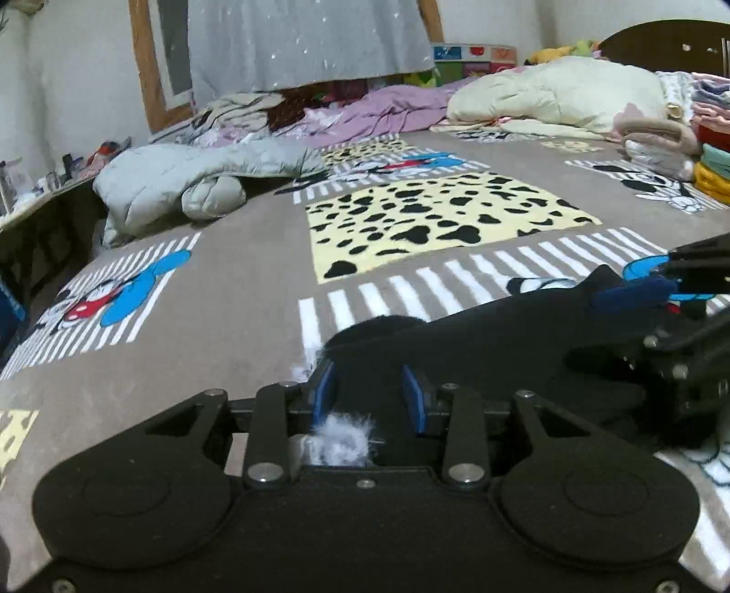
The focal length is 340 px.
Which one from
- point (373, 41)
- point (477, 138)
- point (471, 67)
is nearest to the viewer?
point (477, 138)

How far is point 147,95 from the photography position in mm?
1225

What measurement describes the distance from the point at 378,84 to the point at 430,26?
1.474 feet

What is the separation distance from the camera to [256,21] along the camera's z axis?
1.110 metres

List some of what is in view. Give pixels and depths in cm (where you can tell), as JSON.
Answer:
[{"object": "cream quilt", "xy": [561, 91], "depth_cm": 76.0}, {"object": "black garment", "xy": [502, 338]}, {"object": "patterned blanket", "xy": [228, 292], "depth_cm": 30.3}, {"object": "grey puffy jacket", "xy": [183, 178], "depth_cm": 52.6}]

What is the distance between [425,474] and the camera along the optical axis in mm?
61

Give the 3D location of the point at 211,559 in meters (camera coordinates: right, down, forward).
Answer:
(-0.024, 0.042, 0.037)

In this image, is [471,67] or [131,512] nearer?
[131,512]

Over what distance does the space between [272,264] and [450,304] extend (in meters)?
0.194

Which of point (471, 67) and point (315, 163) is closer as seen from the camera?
point (315, 163)

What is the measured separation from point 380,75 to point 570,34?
3.810 feet

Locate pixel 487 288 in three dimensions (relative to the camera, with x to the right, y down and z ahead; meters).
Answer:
(0.086, -0.004, 0.234)

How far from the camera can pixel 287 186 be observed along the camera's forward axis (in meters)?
0.670

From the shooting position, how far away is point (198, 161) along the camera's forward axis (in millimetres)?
557

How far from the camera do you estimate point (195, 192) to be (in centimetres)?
51.8

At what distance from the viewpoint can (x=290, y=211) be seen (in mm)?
496

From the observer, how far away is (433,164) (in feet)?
1.975

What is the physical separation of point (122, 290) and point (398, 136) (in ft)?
3.157
